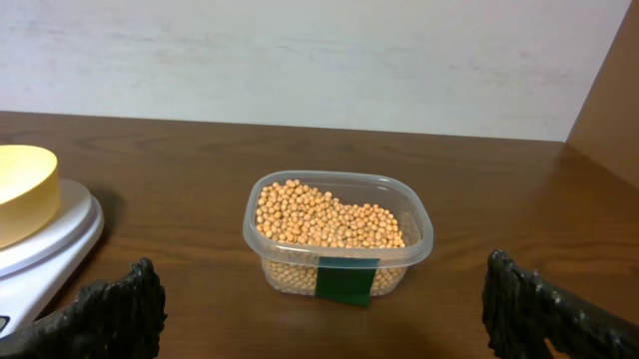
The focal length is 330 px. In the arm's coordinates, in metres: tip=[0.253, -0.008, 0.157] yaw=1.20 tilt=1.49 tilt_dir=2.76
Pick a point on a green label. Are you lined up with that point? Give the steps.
Green label: at (348, 279)
Where the gripper would land, going straight down: below the image
Offset right in the image ≈ 0.034 m
Offset up in the image ≈ 0.127 m
Image right, in the arm's axes = (cos(yaw), sin(yaw)) = (cos(1.20), sin(1.20)) = (0.362, 0.932)
Image up, in the arm's axes = (-sin(yaw), cos(yaw)) = (-0.932, 0.362)
Move = offset right · image right + offset up · image up = 0.034 · (0.362, 0.932) + 0.127 · (-0.932, 0.362) = (-0.106, 0.078) m
New position = tip + move = (0.253, -0.008) + (-0.106, 0.078) = (0.147, 0.070) m
Distance to move = √((-0.106)² + 0.078²) = 0.132 m
Lined up (within 0.02 m)? 0.132 ≥ 0.02, so no
